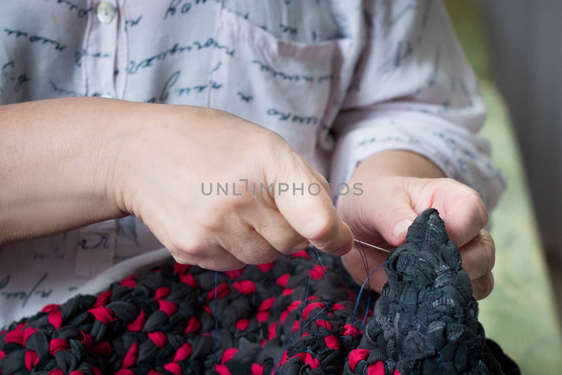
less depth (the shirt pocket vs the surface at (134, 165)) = The surface at (134, 165)
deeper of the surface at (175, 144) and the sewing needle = The sewing needle
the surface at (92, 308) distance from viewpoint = 36.2 cm
